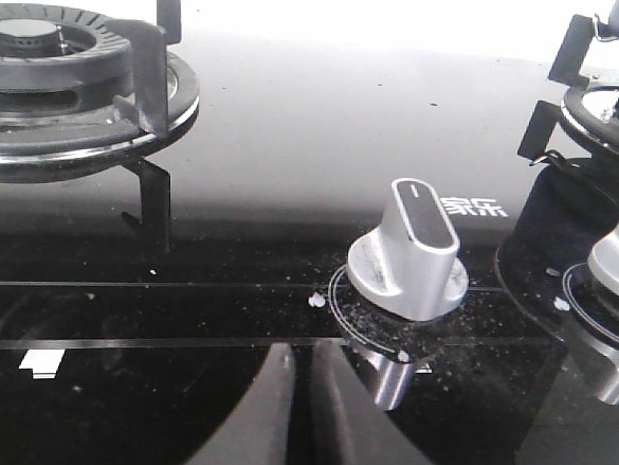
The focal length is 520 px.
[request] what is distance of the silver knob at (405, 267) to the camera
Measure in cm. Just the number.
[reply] 16.9
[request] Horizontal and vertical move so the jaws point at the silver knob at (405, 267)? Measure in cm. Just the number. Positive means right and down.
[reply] +3.3, -0.2
